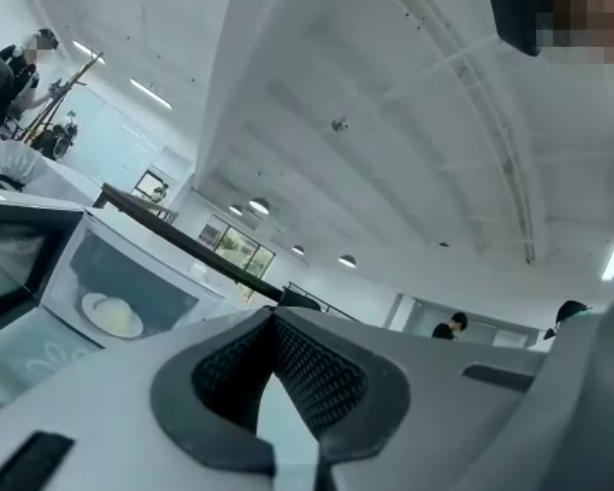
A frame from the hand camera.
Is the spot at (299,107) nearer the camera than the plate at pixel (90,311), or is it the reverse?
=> the plate at pixel (90,311)
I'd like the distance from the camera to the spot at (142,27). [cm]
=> 179.4cm
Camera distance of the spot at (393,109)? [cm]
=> 242.8cm
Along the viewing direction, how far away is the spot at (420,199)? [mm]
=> 3826mm
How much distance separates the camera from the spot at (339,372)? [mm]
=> 76mm
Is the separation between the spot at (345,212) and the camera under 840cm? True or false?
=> true
